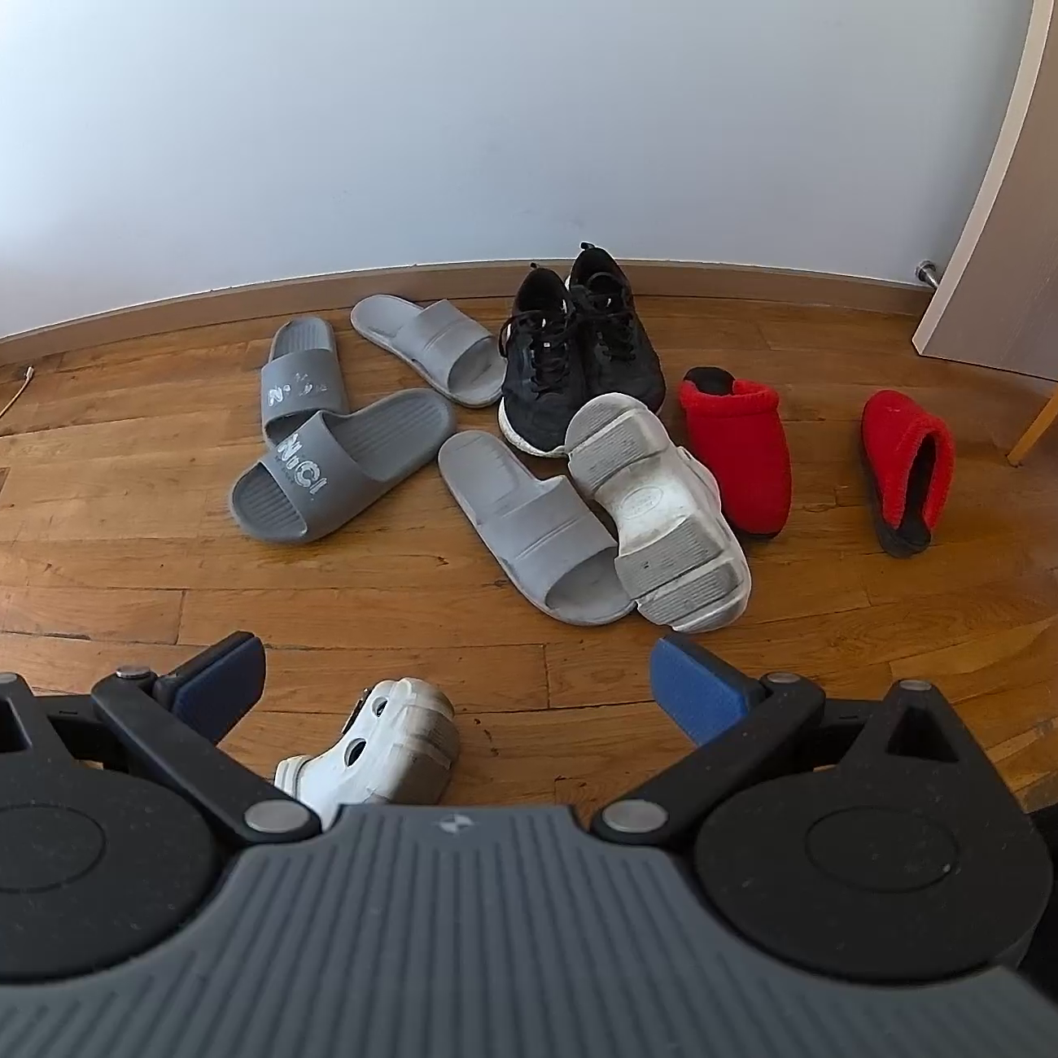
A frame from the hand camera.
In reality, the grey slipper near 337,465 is 0.107 m wide.
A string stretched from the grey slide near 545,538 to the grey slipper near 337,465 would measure 0.213 m.
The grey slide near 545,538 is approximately 0.095 m in width.
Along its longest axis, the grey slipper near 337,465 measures 0.256 m.
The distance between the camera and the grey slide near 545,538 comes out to 0.552 m.
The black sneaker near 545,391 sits 0.645 m from the camera.
